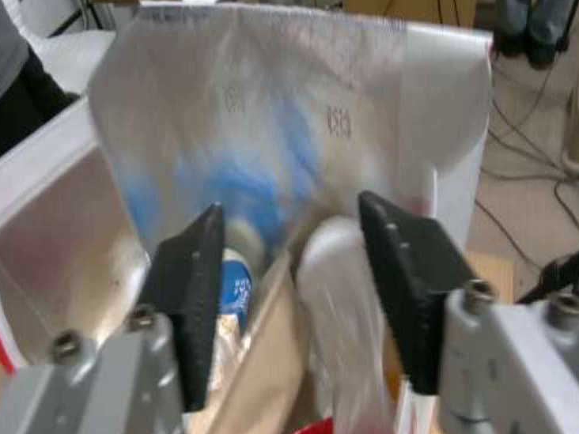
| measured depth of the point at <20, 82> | 33.7 inches. |
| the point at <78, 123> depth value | 9.1 inches. |
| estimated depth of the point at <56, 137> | 8.8 inches. |
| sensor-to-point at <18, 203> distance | 8.4 inches. |
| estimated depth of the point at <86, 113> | 9.0 inches. |
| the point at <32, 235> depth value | 8.9 inches. |
